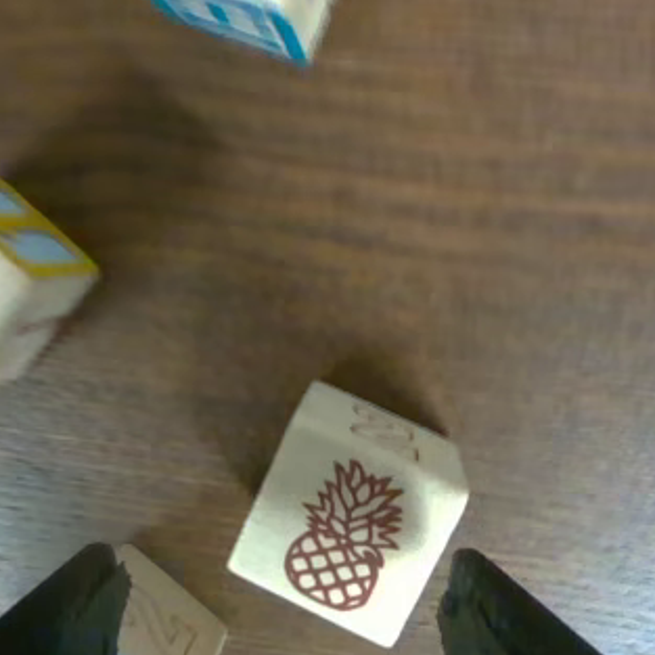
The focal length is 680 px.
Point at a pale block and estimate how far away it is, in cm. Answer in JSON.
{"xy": [360, 499], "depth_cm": 10.9}
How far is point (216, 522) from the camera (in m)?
0.146
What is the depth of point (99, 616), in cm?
8.6
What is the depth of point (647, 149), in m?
0.124
